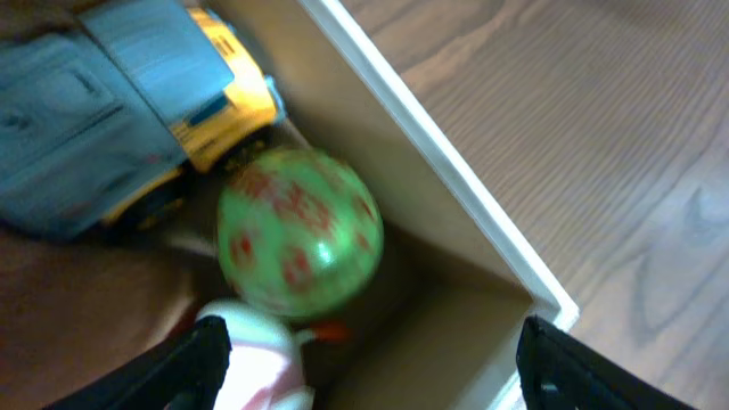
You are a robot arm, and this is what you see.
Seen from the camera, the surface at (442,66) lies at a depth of 227 millimetres.
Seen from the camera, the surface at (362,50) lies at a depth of 102 millimetres.
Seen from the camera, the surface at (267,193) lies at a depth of 124 millimetres.
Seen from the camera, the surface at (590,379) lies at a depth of 66 millimetres.
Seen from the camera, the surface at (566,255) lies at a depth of 238 millimetres.
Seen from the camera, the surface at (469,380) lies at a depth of 112 millimetres.
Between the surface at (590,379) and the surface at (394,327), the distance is 132 millimetres.
